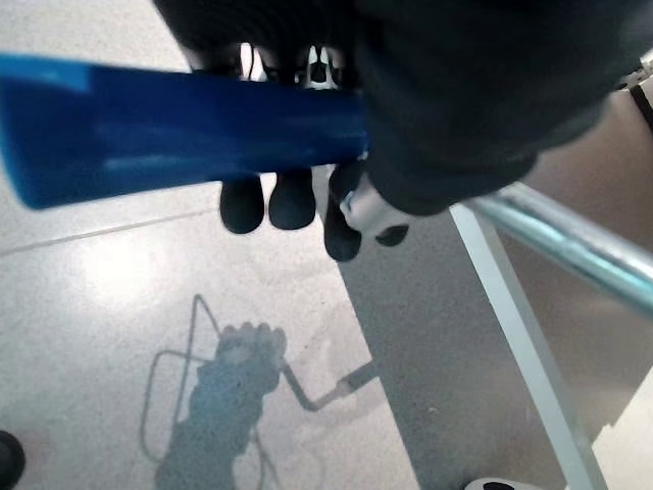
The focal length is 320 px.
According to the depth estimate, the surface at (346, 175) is 12.1 cm from the camera.
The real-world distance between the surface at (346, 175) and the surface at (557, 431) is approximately 41.3 cm.
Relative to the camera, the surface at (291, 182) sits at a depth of 13.3 cm.
